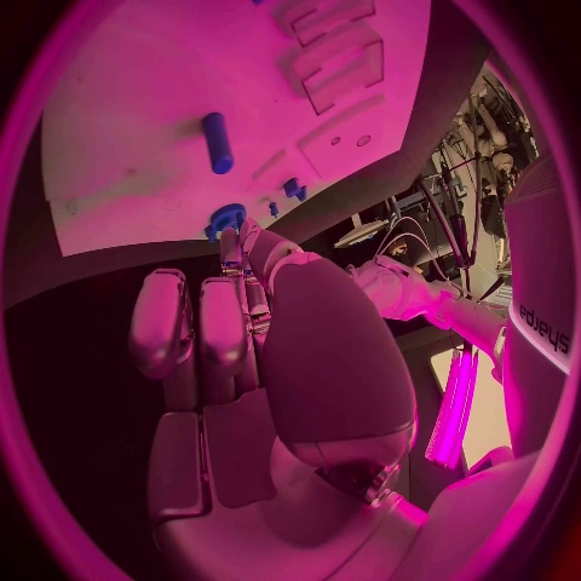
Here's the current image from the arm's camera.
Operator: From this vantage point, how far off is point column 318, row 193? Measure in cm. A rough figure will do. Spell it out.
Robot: thirty-three centimetres
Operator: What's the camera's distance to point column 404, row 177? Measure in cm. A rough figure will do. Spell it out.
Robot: thirty-eight centimetres
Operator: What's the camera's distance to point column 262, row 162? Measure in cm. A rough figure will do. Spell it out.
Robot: seventeen centimetres
